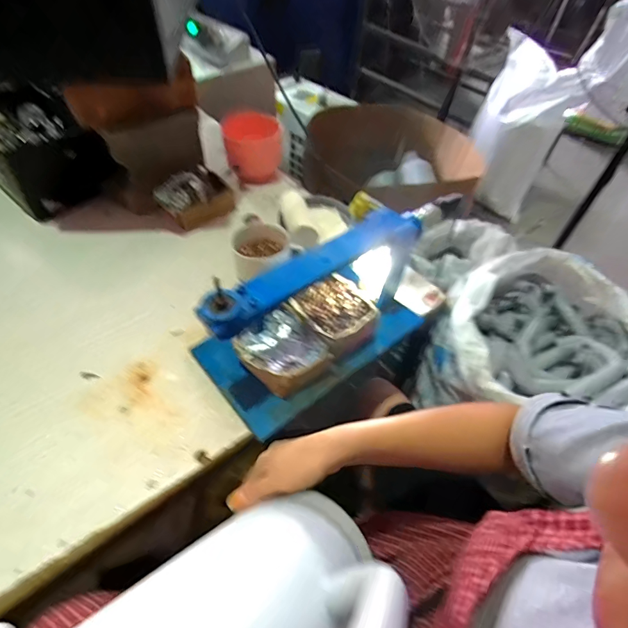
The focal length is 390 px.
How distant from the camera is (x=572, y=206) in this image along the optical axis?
7.204 feet

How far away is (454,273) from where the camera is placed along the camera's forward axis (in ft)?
3.322

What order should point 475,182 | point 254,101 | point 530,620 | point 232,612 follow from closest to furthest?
point 530,620 → point 232,612 → point 254,101 → point 475,182

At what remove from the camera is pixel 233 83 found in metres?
1.136

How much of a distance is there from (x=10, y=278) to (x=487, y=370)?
34.60 inches

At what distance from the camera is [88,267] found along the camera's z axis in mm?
776

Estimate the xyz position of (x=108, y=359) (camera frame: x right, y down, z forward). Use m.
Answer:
(-0.336, 0.074, 0.636)

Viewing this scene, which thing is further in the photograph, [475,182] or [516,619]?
[475,182]

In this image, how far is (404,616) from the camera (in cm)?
24.1

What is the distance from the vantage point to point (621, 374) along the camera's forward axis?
637 millimetres

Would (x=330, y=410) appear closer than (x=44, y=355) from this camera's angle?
No

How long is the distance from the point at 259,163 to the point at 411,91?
1.873 m

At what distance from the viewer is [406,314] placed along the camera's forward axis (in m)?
0.711

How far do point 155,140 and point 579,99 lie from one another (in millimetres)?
2218

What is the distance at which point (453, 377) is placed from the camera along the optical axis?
0.713 m

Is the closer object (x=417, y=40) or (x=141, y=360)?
(x=141, y=360)

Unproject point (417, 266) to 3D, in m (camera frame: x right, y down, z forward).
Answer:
(0.271, -0.123, 1.018)

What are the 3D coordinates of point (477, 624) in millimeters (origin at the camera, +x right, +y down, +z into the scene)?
(104, 198, 248)

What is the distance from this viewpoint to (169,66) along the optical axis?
66.7 centimetres

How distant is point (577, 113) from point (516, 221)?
84.2 centimetres

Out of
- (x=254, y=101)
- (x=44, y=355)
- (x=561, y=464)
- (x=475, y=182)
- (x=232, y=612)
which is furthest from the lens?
(x=475, y=182)

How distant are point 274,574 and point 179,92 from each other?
79.5cm

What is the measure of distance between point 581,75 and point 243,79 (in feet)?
5.793
